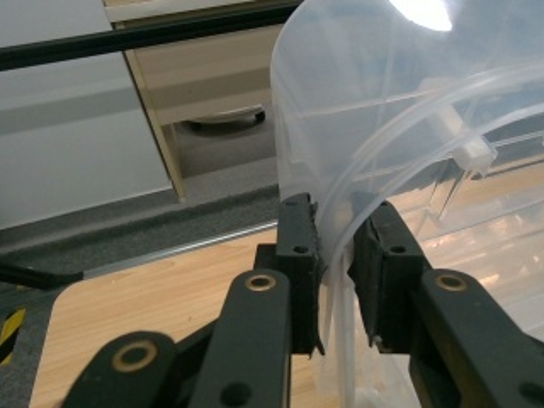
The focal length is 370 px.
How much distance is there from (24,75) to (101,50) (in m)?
0.43

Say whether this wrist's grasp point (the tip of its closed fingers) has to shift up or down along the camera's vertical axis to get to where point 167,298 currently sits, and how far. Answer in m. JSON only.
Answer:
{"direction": "down", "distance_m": 0.093}

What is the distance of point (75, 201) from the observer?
1388 mm

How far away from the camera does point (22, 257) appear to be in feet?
4.48

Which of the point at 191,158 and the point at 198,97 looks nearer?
the point at 198,97

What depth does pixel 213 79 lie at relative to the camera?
127.9cm

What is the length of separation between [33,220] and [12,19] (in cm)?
68.2

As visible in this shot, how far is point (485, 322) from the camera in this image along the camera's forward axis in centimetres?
5.9

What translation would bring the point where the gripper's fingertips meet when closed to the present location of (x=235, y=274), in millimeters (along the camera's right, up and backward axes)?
(-56, -71, -299)

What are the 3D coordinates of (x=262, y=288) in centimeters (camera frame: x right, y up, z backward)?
(-0.2, -1.6, -7.1)

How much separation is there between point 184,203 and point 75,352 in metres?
1.16

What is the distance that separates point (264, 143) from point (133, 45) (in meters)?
0.95

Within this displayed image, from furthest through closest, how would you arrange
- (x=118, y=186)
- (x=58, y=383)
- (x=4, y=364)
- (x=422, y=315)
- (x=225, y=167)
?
(x=225, y=167)
(x=118, y=186)
(x=4, y=364)
(x=58, y=383)
(x=422, y=315)

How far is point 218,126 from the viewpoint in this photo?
1935 millimetres

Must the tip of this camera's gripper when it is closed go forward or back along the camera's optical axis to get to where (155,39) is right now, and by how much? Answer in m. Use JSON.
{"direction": "forward", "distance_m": 0.743}

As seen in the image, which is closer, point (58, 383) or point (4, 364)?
point (58, 383)

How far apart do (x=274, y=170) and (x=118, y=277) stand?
120.0 cm

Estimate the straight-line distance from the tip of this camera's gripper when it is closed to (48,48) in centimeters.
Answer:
91.8

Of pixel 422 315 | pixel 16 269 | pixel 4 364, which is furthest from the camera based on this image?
pixel 16 269

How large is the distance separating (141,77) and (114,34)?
0.39m

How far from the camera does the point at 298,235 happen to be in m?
0.09

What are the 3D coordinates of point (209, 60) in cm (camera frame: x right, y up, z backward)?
(-20.4, 48.0, -124.3)

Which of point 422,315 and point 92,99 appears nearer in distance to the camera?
point 422,315

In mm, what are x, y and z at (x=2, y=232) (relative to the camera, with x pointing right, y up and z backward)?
(-962, -100, -1375)

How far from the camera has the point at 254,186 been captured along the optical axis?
153.0cm

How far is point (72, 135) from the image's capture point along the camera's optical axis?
4.061 feet

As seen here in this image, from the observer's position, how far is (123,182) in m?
1.39
